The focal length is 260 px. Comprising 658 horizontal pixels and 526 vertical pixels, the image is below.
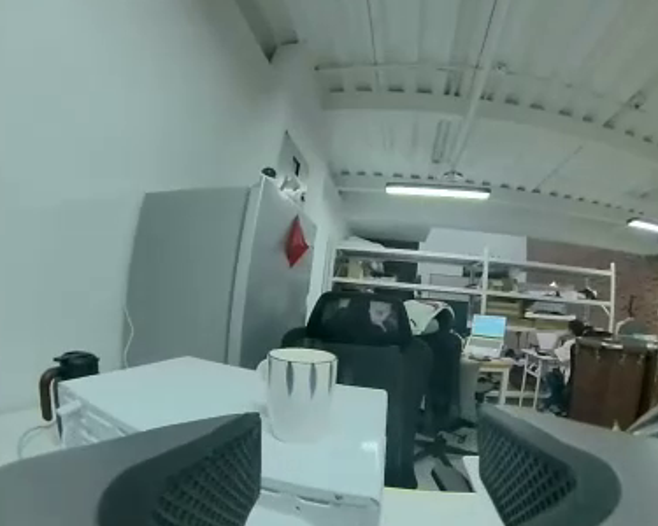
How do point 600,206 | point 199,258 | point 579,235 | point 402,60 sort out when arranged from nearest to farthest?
point 199,258 → point 402,60 → point 600,206 → point 579,235

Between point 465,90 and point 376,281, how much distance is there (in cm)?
233.1

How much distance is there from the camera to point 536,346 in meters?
2.509

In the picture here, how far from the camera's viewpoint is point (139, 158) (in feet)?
3.007

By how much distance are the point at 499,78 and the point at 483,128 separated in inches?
26.13

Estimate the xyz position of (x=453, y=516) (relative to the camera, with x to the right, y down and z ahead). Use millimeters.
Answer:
(232, 510, 354)

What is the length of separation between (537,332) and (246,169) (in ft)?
11.043

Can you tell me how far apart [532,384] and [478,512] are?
3.237 meters

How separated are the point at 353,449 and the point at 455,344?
138.2 cm

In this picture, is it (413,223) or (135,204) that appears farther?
(413,223)

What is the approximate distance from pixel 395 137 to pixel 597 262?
568.2 centimetres

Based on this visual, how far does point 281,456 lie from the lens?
0.735ft

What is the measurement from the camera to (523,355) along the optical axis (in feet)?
8.550

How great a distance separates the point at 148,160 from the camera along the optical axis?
0.956m

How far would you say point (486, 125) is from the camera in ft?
6.788

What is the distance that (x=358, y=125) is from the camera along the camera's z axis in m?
2.541

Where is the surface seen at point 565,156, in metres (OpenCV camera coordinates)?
(2.451, -1.210, 2.065)

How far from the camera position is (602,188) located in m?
2.271

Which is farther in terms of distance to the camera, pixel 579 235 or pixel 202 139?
pixel 579 235

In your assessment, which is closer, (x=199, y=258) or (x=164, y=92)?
(x=199, y=258)

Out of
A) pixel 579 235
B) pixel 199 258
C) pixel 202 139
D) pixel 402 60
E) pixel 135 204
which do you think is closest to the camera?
pixel 199 258

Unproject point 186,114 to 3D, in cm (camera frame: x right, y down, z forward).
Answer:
(-66.2, -67.9, 109.9)

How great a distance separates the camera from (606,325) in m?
3.653
